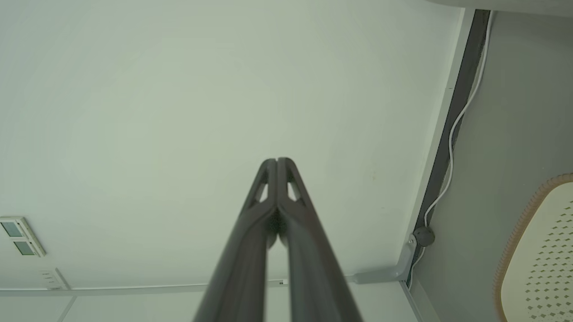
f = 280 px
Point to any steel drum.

I don't see the steel drum anywhere in the frame.

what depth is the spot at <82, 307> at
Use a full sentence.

From where the picture was taken, the spot at <82, 307> is about 835mm away.

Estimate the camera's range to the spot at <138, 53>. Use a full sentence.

The spot at <138, 53> is at a depth of 521mm.

